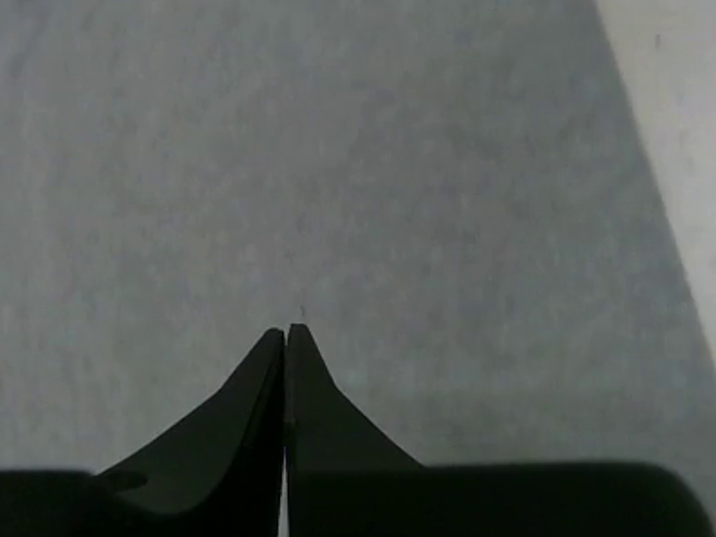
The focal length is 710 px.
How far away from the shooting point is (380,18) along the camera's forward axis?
0.861 ft

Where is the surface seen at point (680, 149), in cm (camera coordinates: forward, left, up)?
(21.0, -9.3, 3.4)

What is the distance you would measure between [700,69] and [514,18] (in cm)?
6.0

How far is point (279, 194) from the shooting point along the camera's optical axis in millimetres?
279

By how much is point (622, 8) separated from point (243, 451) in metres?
0.194

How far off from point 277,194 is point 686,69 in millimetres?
147

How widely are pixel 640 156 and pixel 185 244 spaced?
0.595 feet

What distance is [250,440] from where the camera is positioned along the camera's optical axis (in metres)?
0.089

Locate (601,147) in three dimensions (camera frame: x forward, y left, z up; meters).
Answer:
(0.221, -0.074, 0.037)

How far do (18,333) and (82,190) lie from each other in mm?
83

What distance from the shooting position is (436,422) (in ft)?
0.787

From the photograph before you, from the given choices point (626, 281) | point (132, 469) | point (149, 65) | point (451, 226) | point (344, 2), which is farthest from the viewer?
point (149, 65)

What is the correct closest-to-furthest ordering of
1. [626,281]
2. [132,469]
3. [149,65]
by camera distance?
1. [132,469]
2. [626,281]
3. [149,65]

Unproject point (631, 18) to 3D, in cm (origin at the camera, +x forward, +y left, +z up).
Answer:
(21.9, -8.3, 7.6)

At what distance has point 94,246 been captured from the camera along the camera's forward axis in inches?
12.99

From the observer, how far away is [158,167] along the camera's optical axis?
31.4 centimetres

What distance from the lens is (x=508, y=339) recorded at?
23.0 centimetres

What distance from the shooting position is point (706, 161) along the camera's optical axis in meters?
0.206

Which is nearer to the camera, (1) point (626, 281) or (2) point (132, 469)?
(2) point (132, 469)

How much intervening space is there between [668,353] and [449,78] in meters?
0.113

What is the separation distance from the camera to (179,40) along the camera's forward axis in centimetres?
31.4

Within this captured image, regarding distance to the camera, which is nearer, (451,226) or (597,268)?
(597,268)
